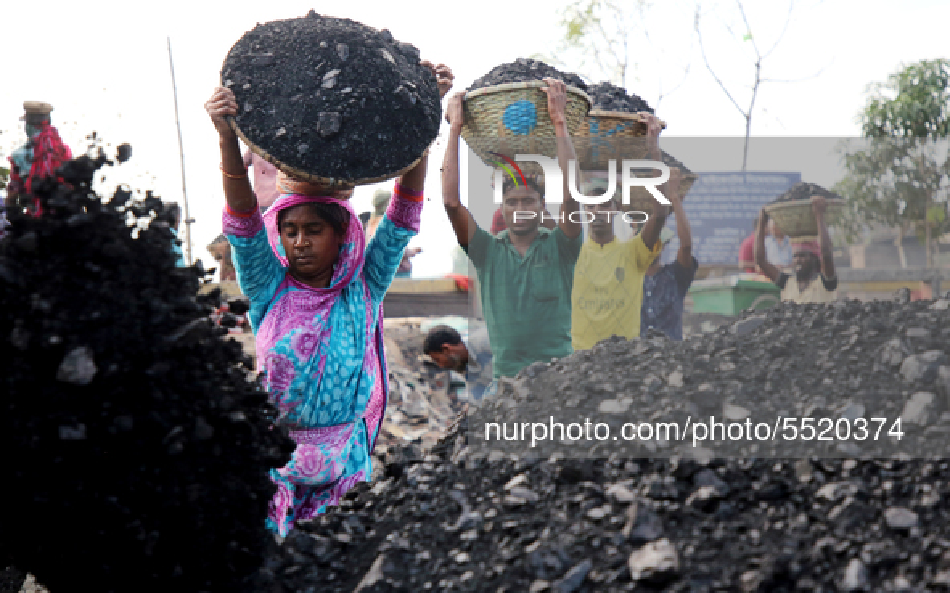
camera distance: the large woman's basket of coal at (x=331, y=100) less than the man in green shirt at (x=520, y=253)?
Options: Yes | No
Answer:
Yes
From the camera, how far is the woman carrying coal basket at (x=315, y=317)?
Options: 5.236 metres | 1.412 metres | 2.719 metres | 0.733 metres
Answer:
2.719 metres
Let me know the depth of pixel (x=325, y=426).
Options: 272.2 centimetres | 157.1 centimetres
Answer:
272.2 centimetres
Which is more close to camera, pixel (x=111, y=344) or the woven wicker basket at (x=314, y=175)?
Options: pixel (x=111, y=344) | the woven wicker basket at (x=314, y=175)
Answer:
pixel (x=111, y=344)
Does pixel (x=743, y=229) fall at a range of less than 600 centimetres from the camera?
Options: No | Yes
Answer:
Yes
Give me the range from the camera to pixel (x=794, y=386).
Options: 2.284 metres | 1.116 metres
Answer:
2.284 metres
